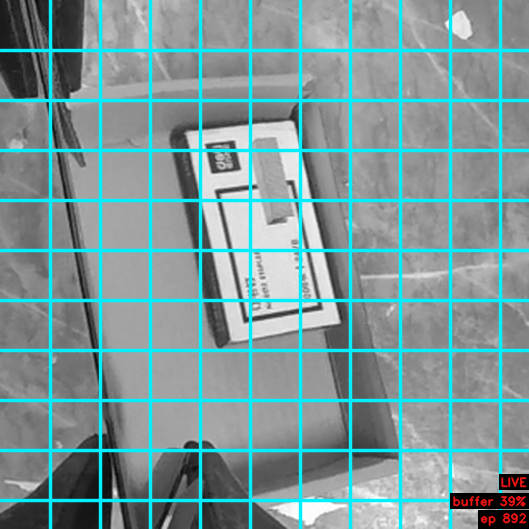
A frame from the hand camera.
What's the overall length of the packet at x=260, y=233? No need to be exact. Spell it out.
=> Seven centimetres
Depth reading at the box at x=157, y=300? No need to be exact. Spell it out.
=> Twenty-three centimetres
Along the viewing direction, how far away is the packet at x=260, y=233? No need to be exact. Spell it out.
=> Twenty-three centimetres
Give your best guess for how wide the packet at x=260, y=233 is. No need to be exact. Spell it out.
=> Four centimetres
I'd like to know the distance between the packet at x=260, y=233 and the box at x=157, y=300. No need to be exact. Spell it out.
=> Four centimetres
